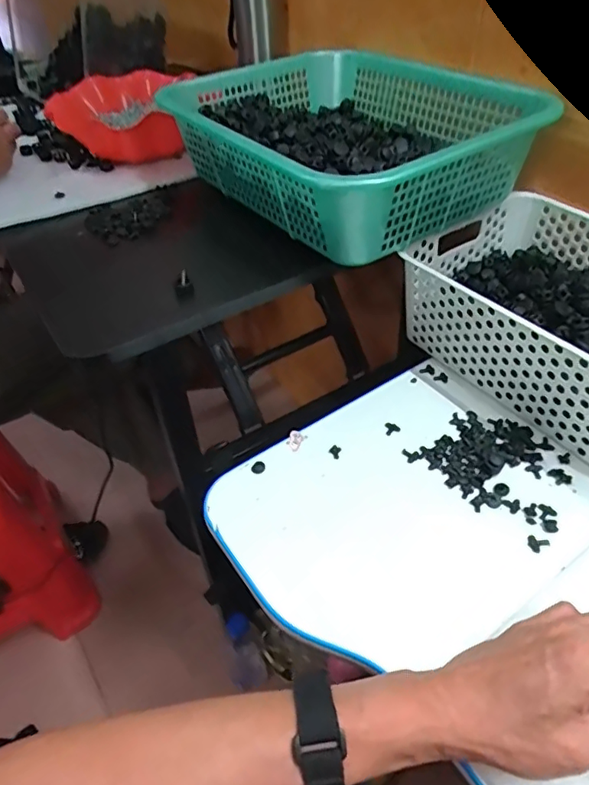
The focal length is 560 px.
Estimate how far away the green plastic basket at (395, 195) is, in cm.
62.7
